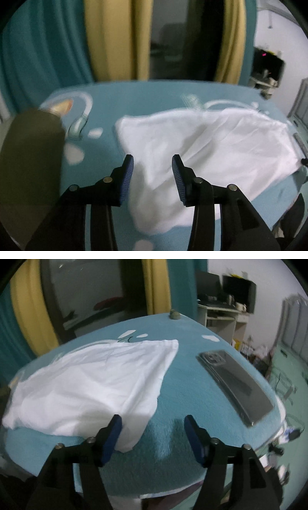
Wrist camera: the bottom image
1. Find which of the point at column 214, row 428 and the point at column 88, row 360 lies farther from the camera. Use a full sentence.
Depth comparison of the point at column 214, row 428 and the point at column 88, row 360: the farther is the point at column 88, row 360.
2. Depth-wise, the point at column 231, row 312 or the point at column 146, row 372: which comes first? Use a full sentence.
Of the point at column 231, row 312 and the point at column 146, row 372, nearest the camera position is the point at column 146, row 372.
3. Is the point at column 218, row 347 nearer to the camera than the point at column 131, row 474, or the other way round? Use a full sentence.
Of the point at column 218, row 347 and the point at column 131, row 474, the one nearer the lens is the point at column 131, row 474.
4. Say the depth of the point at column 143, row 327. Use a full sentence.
The estimated depth of the point at column 143, row 327 from the camera is 0.360 m.
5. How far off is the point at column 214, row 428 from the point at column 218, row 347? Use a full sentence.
In the real scene, the point at column 218, row 347 and the point at column 214, row 428 are separated by 0.193 m, point to point.
